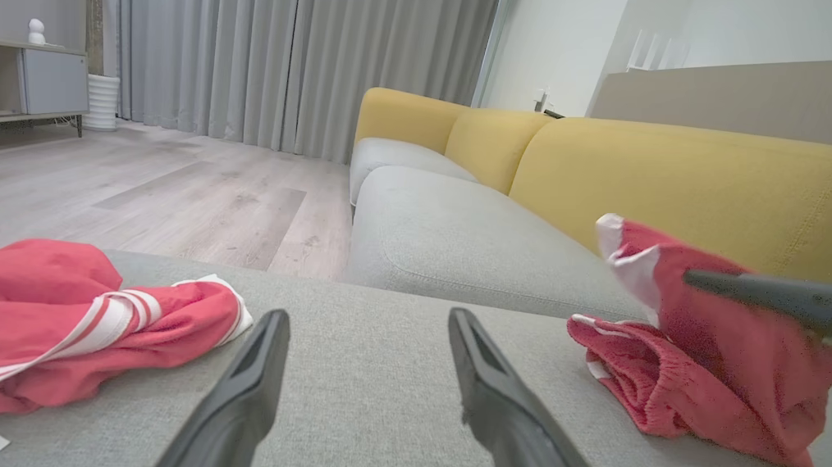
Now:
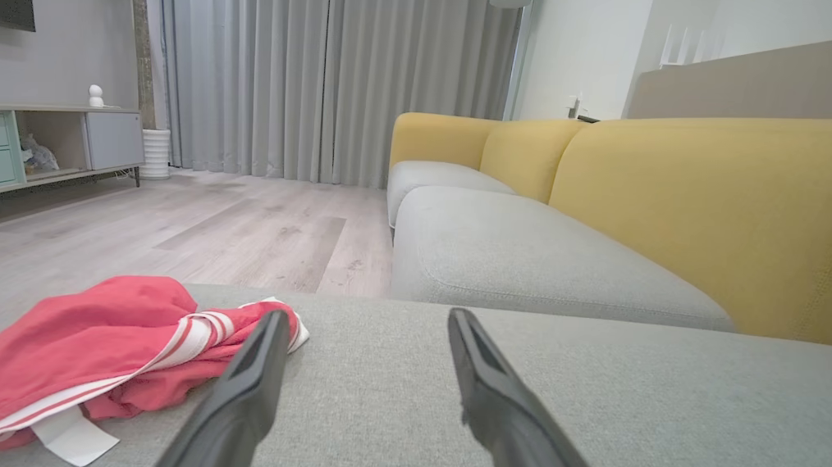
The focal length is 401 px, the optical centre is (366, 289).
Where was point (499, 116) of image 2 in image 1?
[467, 102]
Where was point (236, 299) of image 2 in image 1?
[173, 274]
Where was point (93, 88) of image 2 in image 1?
[34, 23]
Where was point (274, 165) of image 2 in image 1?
[233, 128]
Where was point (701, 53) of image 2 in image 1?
[667, 60]
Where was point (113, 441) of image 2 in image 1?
[2, 443]
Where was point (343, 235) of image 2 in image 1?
[301, 209]
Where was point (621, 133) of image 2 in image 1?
[585, 132]
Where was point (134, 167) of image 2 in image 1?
[77, 115]
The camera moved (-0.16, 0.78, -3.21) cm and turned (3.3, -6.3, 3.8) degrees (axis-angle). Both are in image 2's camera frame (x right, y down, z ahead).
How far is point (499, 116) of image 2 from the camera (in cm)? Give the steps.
Match in image 1: (467, 102)
Lens distortion: small
Corrected for the turn = (467, 102) rotated by (-3.3, 6.3, -3.8) degrees = (500, 116)
Shift in x = 500 − 499 = 1 px, too small to triangulate
Depth by eye ≈ 357.5 cm
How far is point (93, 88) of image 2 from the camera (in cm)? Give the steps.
Match in image 1: (34, 23)
Lens distortion: too large to triangulate
Depth by eye ≈ 249.6 cm
